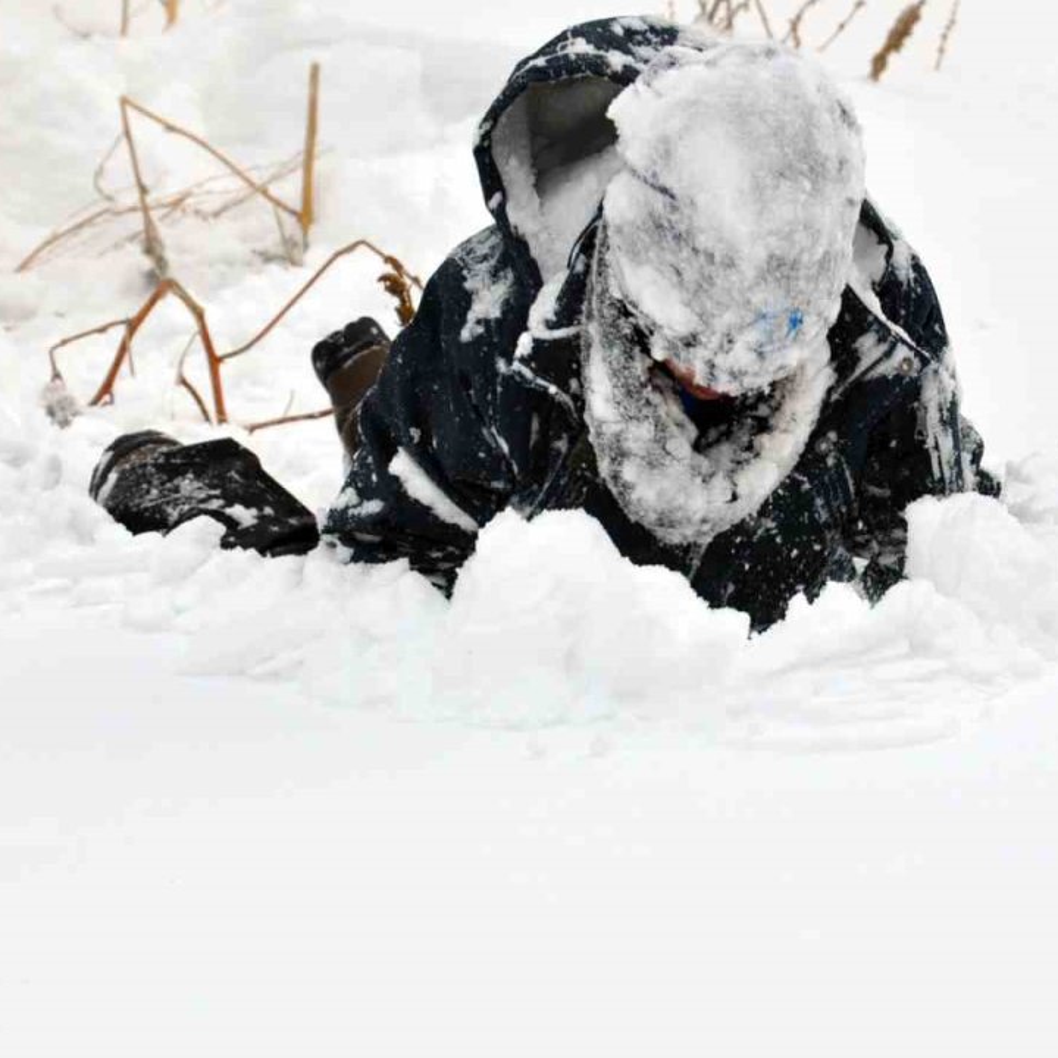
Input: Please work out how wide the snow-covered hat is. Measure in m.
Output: 0.22
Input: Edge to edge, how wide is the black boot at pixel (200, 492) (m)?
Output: 0.12
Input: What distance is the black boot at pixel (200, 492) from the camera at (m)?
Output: 2.24
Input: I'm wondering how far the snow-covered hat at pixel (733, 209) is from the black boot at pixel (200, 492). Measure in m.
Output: 0.88
